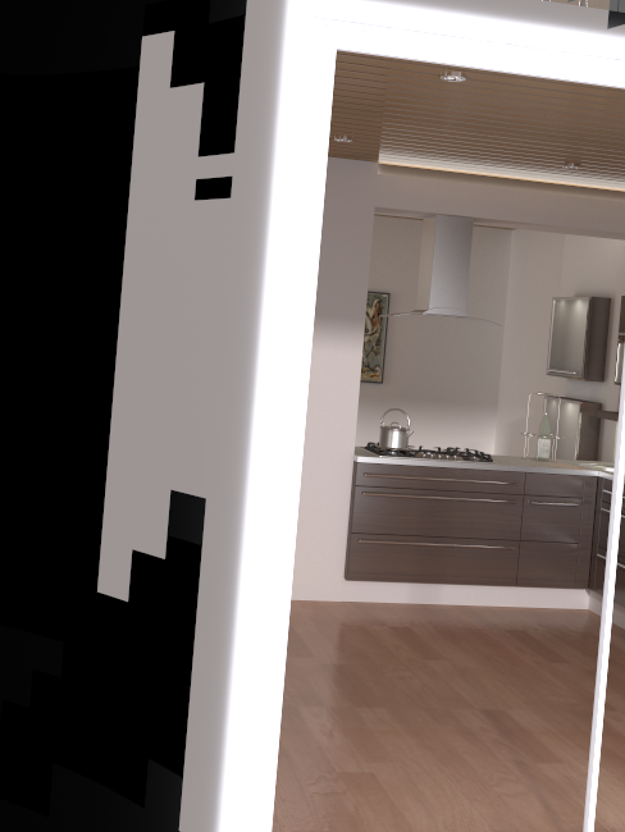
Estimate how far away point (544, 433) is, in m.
7.496
